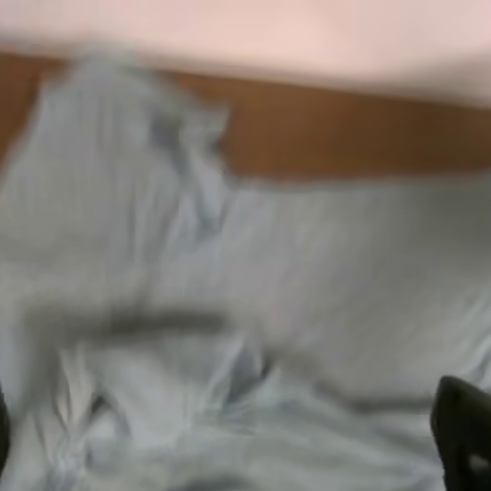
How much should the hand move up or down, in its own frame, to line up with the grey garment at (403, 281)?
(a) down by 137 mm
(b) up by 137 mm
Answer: a
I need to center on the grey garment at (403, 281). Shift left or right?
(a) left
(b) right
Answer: b
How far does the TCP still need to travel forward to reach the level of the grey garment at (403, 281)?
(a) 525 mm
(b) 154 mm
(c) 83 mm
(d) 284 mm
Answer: d
